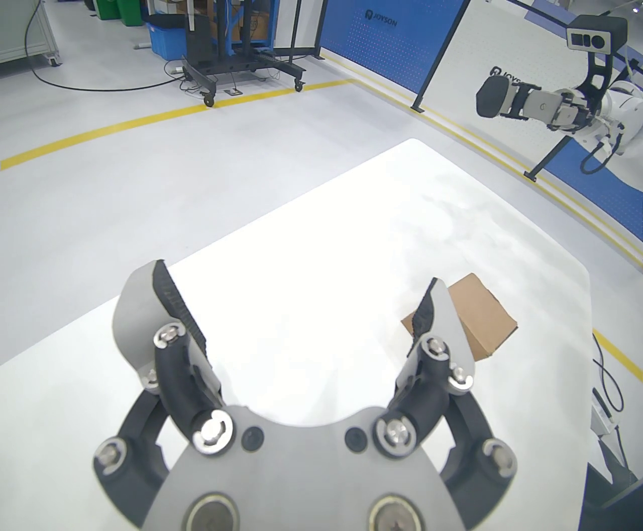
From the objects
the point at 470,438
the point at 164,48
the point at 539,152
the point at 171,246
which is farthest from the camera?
the point at 539,152

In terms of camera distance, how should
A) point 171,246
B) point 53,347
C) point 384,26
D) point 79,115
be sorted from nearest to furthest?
point 53,347 → point 171,246 → point 79,115 → point 384,26

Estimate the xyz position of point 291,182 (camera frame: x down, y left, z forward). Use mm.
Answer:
(-518, 97, 1436)

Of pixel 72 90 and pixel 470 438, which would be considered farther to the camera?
pixel 72 90

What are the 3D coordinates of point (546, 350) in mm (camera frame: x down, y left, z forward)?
(137, -406, 381)

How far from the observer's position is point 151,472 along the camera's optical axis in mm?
61

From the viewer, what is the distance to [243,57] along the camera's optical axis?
201.8 centimetres

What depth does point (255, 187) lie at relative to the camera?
1.342m

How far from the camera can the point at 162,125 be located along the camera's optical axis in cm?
148.6

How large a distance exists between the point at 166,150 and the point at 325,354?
1.584 m

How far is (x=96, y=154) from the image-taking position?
48.26 inches

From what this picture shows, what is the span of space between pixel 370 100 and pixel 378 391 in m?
3.094

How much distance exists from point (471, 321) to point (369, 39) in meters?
3.652

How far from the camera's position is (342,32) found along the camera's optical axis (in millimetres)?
2776

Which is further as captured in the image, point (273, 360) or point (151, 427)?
point (273, 360)

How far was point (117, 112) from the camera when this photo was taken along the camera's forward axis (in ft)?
4.830

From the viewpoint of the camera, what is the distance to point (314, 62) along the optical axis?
2.948 meters

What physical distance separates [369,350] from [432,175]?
1.689 feet

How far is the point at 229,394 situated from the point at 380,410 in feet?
0.681

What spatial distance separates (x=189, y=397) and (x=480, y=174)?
2.790m

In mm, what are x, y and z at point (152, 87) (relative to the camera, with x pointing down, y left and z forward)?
(-1395, 1189, 1742)

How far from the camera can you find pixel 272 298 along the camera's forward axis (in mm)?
302

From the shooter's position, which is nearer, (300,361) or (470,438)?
(470,438)
